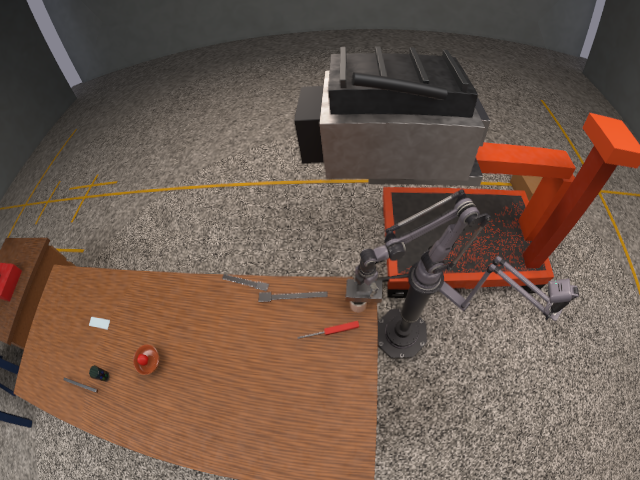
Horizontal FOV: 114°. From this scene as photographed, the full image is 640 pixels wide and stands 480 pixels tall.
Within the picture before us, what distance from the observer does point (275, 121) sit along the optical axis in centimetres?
365.3

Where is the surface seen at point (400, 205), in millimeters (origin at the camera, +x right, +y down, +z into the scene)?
(619, -265, 2417)

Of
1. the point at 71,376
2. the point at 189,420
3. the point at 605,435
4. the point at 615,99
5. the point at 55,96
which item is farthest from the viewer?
the point at 55,96

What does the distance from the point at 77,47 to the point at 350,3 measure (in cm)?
638.7

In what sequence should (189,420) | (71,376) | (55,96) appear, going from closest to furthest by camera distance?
1. (189,420)
2. (71,376)
3. (55,96)

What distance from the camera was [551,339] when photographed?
6.366 ft

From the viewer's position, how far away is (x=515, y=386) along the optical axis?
71.21 inches

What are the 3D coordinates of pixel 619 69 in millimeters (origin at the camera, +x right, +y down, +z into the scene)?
(5061, -2881, 3191)

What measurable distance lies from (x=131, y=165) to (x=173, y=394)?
3341mm

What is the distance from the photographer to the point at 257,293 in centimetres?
148.8

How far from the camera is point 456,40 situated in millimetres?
4836

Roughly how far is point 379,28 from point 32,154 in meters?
7.292

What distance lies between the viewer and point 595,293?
206.3 cm

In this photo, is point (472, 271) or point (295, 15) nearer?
point (472, 271)

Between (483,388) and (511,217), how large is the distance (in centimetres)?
132.8

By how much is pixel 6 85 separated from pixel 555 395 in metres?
8.763

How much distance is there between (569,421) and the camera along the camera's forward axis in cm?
157.0

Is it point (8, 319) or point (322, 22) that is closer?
point (8, 319)

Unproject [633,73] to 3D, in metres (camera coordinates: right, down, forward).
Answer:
(5.027, -2.670, 2.885)

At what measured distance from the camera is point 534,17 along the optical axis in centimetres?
431.8

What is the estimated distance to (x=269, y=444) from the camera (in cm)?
110.1

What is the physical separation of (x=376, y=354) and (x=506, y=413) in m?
1.325

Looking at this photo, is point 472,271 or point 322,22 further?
point 322,22
